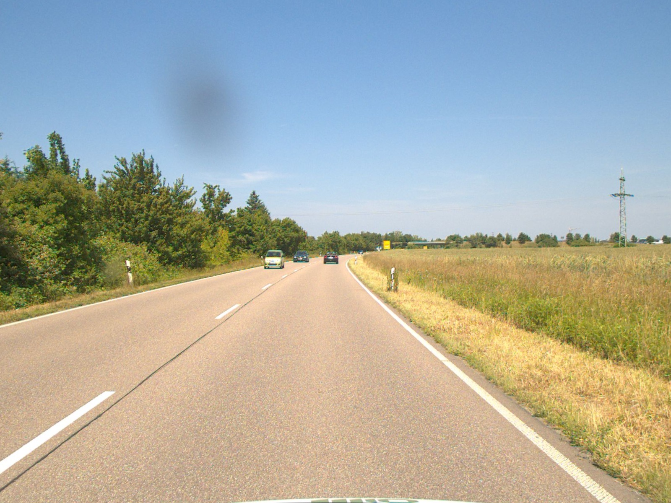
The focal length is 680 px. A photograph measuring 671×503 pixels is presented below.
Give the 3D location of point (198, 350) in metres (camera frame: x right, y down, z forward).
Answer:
(-2.10, 1.46, 10.43)

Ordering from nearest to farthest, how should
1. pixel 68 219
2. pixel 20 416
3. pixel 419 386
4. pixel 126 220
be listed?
1. pixel 20 416
2. pixel 419 386
3. pixel 68 219
4. pixel 126 220

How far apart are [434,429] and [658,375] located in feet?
12.9

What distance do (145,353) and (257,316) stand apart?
5.99 m

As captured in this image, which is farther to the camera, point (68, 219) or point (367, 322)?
point (68, 219)

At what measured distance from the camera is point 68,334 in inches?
481

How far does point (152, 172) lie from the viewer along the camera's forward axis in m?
43.9

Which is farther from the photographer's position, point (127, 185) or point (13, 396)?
point (127, 185)

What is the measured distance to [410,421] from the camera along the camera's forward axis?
6229 mm

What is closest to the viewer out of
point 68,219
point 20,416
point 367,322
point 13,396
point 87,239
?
point 20,416

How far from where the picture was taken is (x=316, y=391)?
24.6 feet

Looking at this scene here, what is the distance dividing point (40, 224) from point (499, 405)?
2125 cm

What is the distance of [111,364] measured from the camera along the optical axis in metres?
9.07

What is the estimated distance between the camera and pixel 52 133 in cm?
2704

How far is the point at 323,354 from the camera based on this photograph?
10.2 m

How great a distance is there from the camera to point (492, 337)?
440 inches

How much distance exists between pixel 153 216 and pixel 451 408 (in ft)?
124

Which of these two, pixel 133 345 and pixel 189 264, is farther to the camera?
pixel 189 264

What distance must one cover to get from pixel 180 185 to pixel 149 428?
48392mm

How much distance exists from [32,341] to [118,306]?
714cm

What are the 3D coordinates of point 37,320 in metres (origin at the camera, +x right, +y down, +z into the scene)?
(-6.42, 1.43, 14.55)

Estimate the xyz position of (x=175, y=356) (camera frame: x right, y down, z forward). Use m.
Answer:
(-2.33, 1.46, 9.84)

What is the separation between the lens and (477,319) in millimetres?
15351
